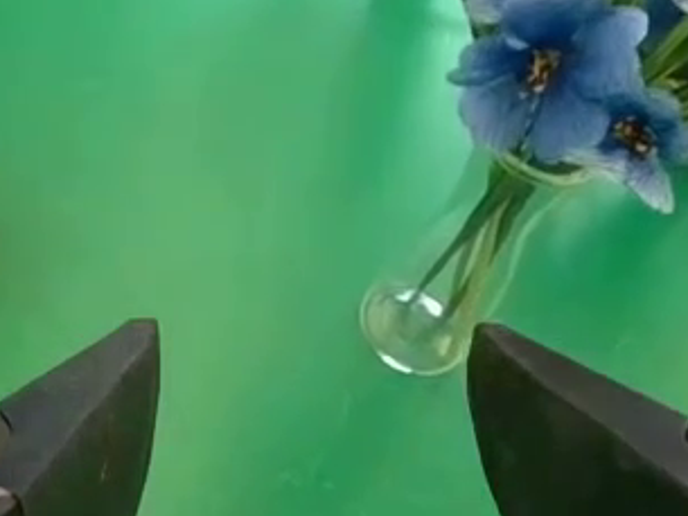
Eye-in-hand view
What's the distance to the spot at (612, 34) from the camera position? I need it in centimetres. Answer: ~13.7cm.
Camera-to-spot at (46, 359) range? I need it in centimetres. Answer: ~33.2cm.
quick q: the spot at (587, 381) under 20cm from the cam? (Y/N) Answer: Y.
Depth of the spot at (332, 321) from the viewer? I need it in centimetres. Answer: ~39.5cm.
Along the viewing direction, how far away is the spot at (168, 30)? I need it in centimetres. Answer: ~49.7cm.
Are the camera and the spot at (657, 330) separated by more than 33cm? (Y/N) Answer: Y.
